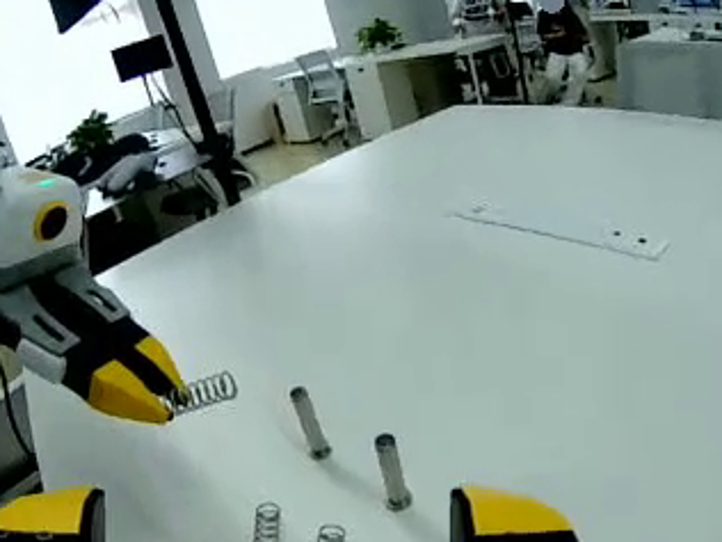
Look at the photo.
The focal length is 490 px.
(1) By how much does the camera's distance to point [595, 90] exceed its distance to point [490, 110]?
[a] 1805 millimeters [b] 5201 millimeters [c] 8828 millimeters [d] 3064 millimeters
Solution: d
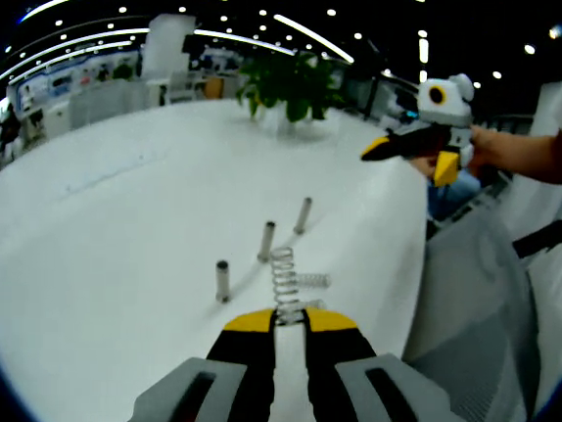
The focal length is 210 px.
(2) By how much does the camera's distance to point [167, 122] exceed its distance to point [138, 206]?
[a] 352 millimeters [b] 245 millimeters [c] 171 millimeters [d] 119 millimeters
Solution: a
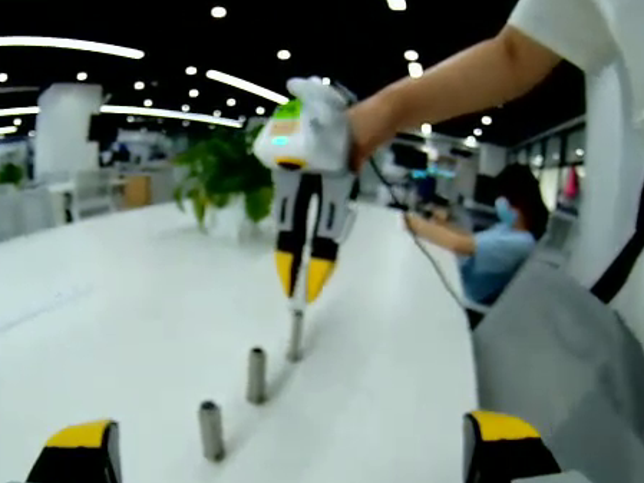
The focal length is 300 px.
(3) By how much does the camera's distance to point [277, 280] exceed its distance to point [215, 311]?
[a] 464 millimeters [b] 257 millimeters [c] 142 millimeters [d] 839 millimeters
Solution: c
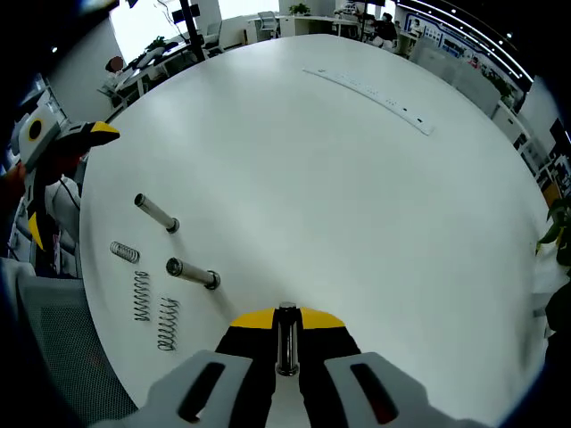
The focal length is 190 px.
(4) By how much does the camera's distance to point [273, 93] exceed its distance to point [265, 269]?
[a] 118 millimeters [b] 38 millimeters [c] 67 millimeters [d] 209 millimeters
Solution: a
